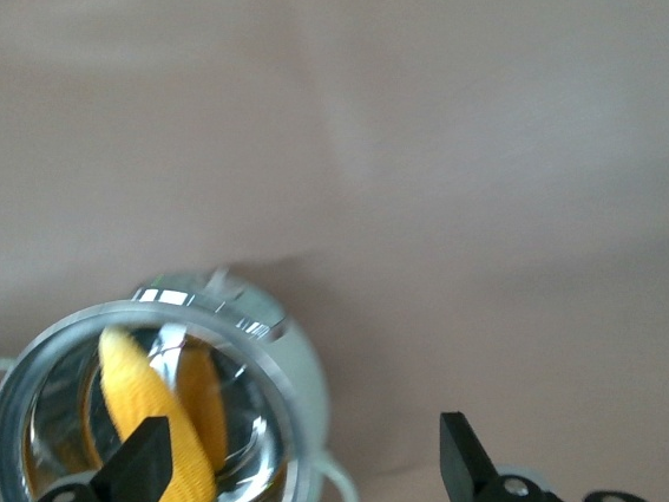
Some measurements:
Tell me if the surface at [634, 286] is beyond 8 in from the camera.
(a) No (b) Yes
(b) Yes
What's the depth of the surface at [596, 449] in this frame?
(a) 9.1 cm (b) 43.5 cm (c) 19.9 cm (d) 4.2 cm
(b) 43.5 cm
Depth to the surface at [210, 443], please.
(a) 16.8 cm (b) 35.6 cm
(b) 35.6 cm
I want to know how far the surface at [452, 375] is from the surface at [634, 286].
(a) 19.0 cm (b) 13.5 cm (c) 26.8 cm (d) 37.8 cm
(a) 19.0 cm
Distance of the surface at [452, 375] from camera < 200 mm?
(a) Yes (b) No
(b) No
